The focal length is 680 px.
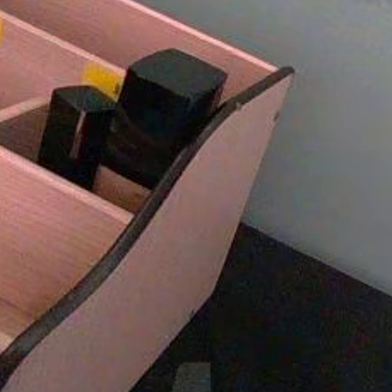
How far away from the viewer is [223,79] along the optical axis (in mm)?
255

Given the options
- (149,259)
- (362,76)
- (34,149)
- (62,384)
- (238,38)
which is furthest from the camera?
(238,38)

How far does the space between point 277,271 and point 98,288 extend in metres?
0.217

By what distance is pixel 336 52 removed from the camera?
394 mm

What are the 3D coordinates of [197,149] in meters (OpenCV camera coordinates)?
(0.001, -0.016, 0.238)

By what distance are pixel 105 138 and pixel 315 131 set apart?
0.624 feet

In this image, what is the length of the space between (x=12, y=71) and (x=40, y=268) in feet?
0.324

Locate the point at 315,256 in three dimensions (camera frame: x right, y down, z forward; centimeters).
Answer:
(8.2, 4.1, 45.5)

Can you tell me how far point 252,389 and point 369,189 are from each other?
0.511 ft

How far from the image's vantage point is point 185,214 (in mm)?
261

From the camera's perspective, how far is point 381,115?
39.7 centimetres

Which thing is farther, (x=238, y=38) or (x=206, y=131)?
(x=238, y=38)

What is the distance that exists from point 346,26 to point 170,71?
0.591ft

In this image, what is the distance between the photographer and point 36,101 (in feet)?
0.983

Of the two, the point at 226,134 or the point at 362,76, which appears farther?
the point at 362,76

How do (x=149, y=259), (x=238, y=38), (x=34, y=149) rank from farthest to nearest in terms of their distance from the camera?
(x=238, y=38) → (x=34, y=149) → (x=149, y=259)

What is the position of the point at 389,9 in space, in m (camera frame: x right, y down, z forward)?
(0.110, -0.107, 0.371)

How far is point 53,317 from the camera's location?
0.200 m

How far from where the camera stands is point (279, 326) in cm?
37.3

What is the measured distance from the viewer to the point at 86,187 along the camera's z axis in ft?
0.897

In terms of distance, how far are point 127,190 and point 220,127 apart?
42 mm

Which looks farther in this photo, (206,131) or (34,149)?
(34,149)

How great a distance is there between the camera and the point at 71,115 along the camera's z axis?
258mm
